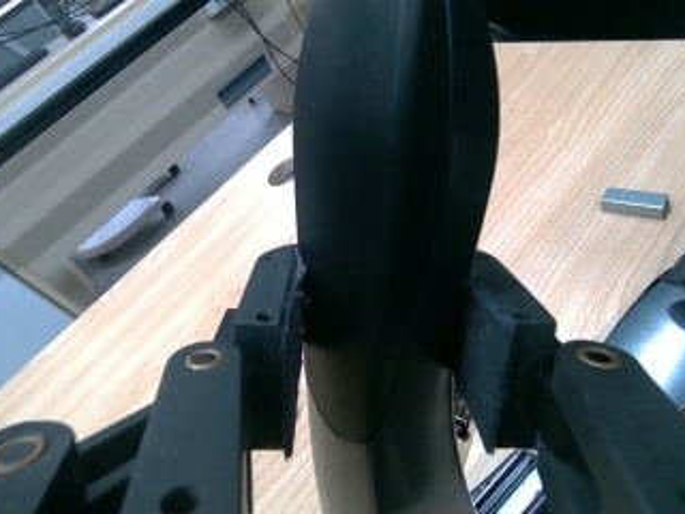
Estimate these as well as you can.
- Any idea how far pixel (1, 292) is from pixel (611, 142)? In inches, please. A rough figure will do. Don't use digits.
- Fifty-seven inches
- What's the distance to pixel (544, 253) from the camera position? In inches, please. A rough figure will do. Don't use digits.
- Twelve inches
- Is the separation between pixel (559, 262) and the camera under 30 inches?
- Yes
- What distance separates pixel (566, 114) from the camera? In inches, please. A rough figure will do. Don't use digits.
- Fifteen inches
